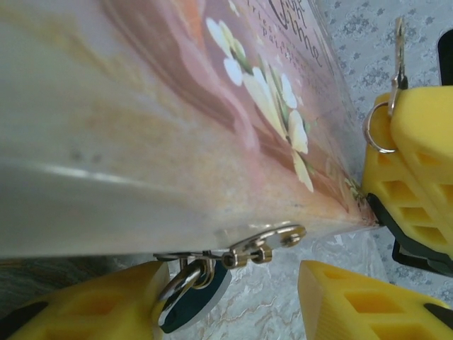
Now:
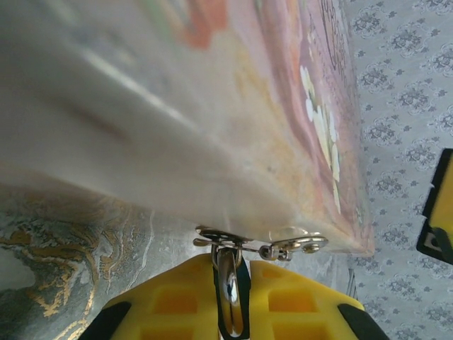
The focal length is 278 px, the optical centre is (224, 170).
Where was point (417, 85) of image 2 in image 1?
[422, 76]
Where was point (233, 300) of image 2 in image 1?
moved
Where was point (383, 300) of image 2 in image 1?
hidden
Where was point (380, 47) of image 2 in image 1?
[375, 46]
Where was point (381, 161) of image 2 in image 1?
hidden
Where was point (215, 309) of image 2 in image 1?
on the gripper
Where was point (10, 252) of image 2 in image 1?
out of view
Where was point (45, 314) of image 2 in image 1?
out of view
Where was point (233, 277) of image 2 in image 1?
moved
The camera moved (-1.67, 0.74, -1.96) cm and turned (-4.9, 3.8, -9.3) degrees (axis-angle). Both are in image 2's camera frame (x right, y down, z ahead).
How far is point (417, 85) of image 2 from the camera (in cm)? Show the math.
Same point in image 1: (422, 76)
Lens distortion: small
Without the rotation = (422, 76) rotated by (4.9, -3.8, 9.3) degrees = (414, 85)
Shift in x = 414 − 417 = -3 px, too small to triangulate
Depth by eye ≈ 53.4 cm
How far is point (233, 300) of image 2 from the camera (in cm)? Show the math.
Same point in image 1: it moved, so can't triangulate
Depth by eye ≈ 6.9 cm
